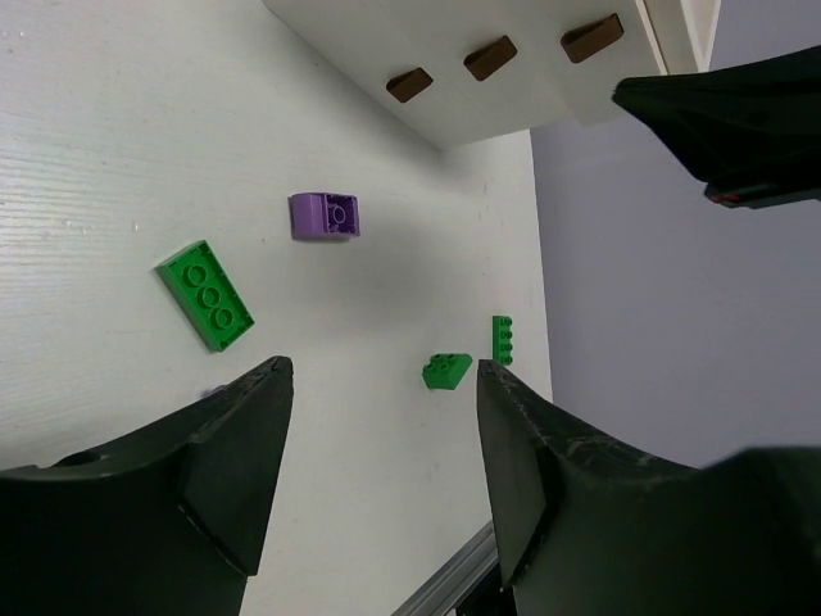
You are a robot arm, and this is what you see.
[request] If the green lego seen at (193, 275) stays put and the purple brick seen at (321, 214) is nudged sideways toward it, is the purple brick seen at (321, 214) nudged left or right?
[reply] left
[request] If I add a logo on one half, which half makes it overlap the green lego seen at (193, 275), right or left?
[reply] left
